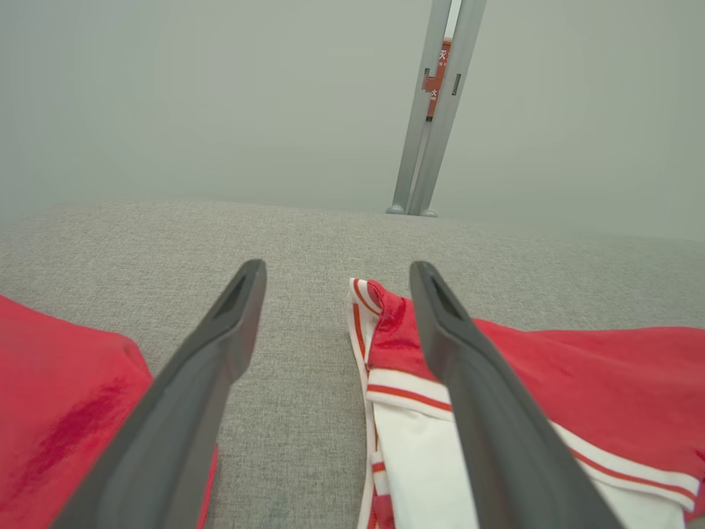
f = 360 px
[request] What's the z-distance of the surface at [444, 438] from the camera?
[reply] 18.3 cm
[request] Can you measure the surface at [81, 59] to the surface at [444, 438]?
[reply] 74.8 cm
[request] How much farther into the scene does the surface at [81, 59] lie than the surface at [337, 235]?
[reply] 17.8 cm
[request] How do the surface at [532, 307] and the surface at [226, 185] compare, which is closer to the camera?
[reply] the surface at [532, 307]
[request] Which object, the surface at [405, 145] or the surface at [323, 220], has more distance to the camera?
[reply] the surface at [405, 145]
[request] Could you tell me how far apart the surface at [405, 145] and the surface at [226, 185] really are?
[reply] 36.1 cm
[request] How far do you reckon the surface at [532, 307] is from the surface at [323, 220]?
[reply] 21.7 cm
